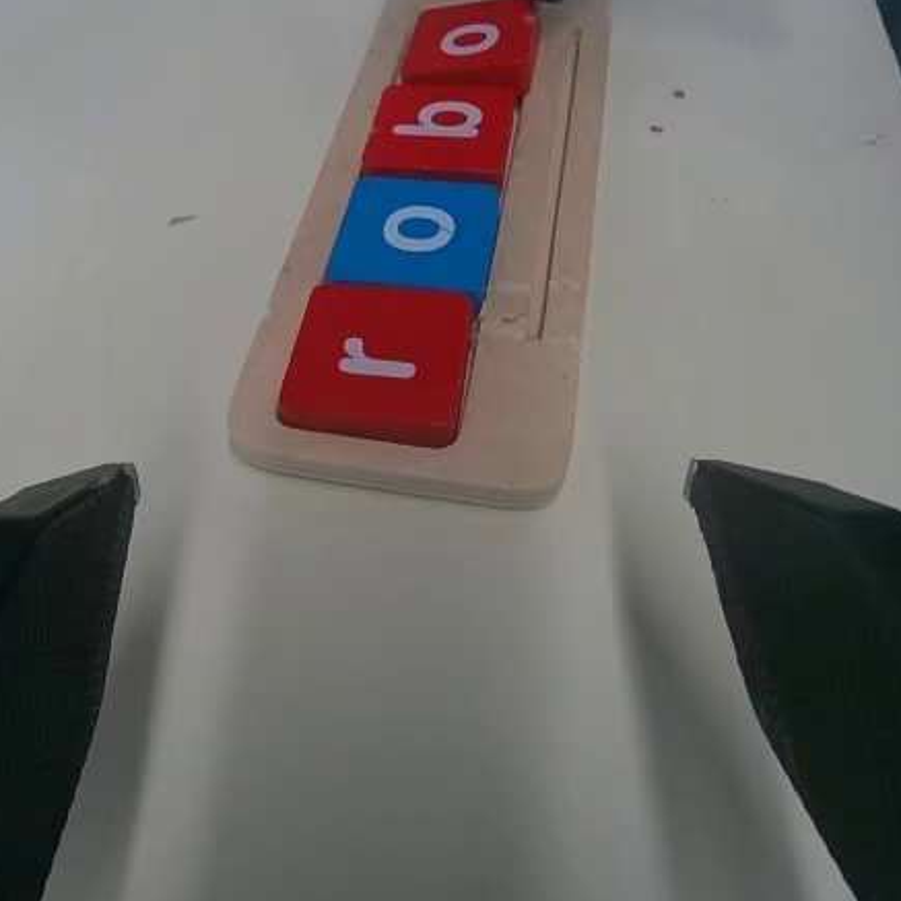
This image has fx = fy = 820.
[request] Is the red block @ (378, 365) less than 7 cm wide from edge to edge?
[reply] yes
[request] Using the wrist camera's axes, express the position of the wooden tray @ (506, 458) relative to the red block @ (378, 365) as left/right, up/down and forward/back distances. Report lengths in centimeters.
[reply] 2.1 cm to the right, 1.6 cm down, 0.7 cm back
